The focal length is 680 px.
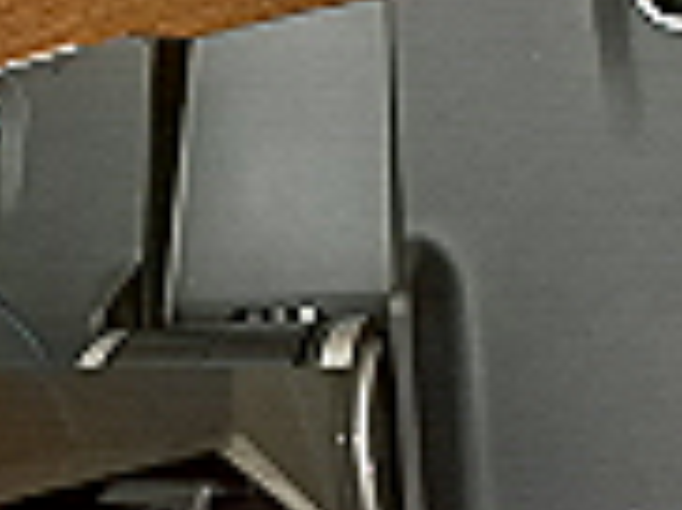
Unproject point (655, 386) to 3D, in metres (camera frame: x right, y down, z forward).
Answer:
(0.172, 0.072, 0.381)

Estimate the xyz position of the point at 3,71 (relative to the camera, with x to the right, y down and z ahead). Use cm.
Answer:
(-28.4, -15.5, 55.4)

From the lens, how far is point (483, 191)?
41.1 centimetres

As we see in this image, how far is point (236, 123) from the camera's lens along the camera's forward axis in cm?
51.2

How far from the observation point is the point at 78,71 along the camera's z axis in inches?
20.87

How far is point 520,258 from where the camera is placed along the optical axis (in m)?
0.401

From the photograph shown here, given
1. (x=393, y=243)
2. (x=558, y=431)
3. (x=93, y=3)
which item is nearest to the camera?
(x=558, y=431)

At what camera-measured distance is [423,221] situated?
0.416 meters

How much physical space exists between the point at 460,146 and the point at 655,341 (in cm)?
15.6

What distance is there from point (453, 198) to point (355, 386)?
13.5 cm

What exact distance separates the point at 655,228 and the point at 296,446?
24.1 centimetres

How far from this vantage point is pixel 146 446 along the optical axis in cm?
20.9

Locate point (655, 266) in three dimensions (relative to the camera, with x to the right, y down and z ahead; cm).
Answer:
(17.6, 0.6, 38.8)

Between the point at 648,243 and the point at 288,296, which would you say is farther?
the point at 288,296

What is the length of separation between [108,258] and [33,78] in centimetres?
17.9

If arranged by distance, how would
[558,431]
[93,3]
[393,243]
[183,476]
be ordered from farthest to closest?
[93,3]
[393,243]
[558,431]
[183,476]

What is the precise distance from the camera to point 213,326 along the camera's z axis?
1.584 ft

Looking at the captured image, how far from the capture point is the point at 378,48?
489mm

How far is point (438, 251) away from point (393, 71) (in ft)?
0.427

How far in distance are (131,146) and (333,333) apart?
23.7 cm

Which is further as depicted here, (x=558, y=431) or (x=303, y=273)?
(x=303, y=273)

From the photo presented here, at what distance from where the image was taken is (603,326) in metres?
0.390

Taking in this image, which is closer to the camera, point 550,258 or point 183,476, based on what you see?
point 183,476
